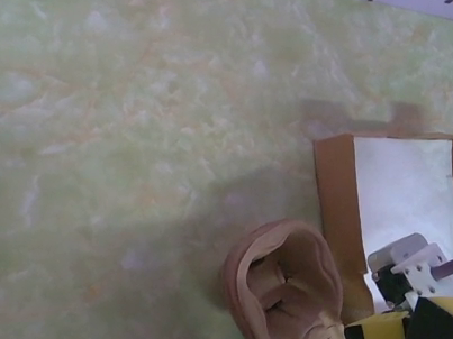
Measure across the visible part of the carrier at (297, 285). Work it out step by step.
Physical size ≈ 11.2 cm
Edge pixels: (246, 337), (331, 252)
Apparent size = sqrt((331 - 246)^2 + (337 - 252)^2) = 120 px
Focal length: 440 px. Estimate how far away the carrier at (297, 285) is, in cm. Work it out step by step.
Distance = focal length * physical size / apparent size = 440 * 11.2 / 120 = 41.1 cm
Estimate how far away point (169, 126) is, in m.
0.423
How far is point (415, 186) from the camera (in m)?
0.540
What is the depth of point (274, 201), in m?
0.465
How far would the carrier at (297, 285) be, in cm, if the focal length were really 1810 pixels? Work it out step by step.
Distance = focal length * physical size / apparent size = 1810 * 11.2 / 120 = 168.9 cm
